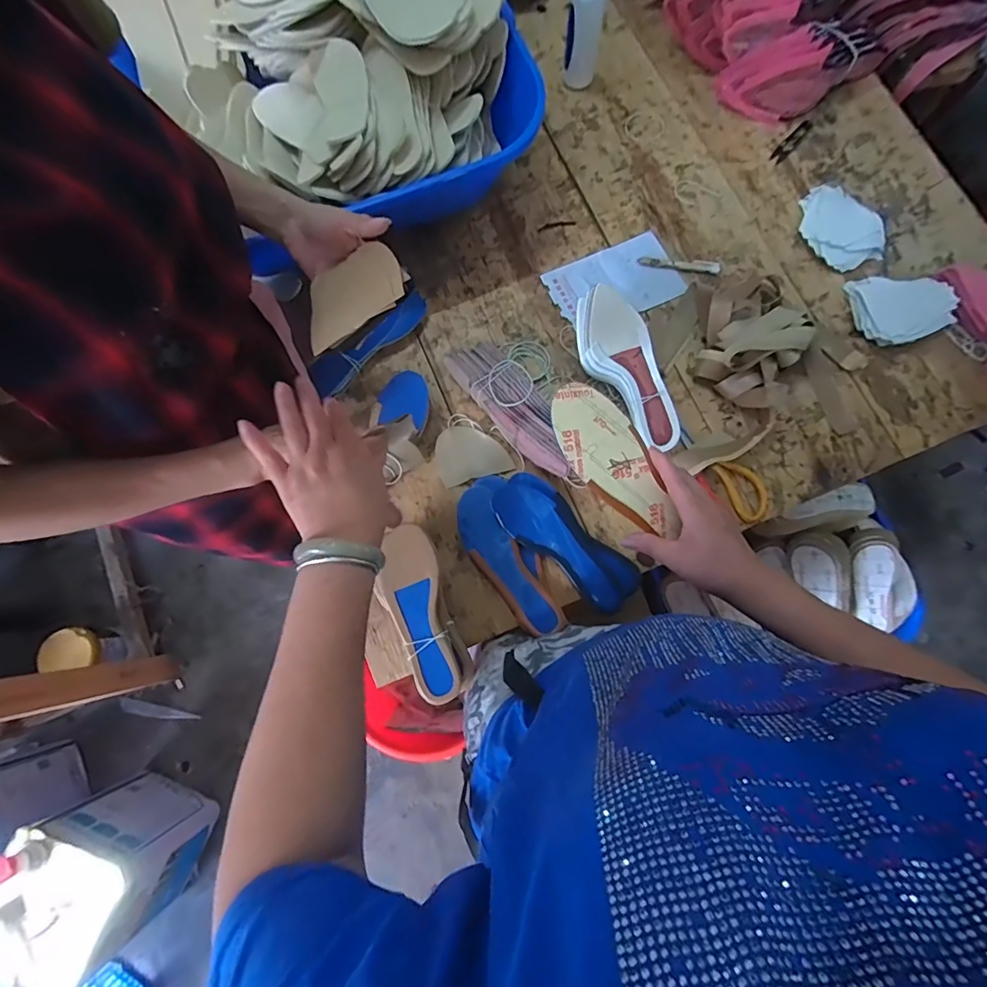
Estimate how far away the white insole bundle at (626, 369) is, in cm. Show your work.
Edges: (595, 285), (650, 447)
Actual size ≈ 24.4 cm
Size in the image = sqrt((650 - 595)^2 + (447 - 285)^2) = 171 px
Focal length ≈ 500 px
Distance from the camera = focal length * actual size / size in the image = 500 * 24.4 / 171 = 71.3 cm
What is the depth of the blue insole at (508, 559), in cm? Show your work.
Edges: (472, 485), (537, 635)
Actual size ≈ 23.7 cm
Size in the image = sqrt((537 - 472)^2 + (635 - 485)^2) = 163 px
Distance from the camera = focal length * actual size / size in the image = 500 * 23.7 / 163 = 72.7 cm
